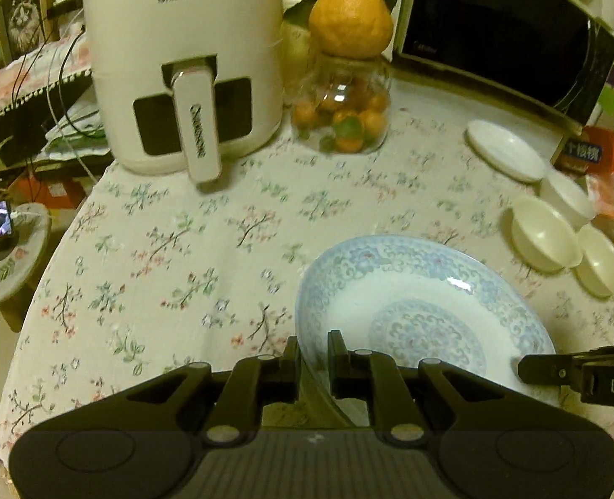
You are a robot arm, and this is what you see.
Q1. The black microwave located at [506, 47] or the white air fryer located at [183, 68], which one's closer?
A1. The closer one is the white air fryer.

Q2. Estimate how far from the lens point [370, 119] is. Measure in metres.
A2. I'd say 0.387 m.

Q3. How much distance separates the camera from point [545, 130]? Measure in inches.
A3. I'd estimate 20.2 in.

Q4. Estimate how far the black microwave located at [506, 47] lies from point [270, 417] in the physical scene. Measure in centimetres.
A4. Approximately 61.0 cm.

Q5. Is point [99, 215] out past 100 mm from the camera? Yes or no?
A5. yes

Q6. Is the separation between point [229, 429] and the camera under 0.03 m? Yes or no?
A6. no

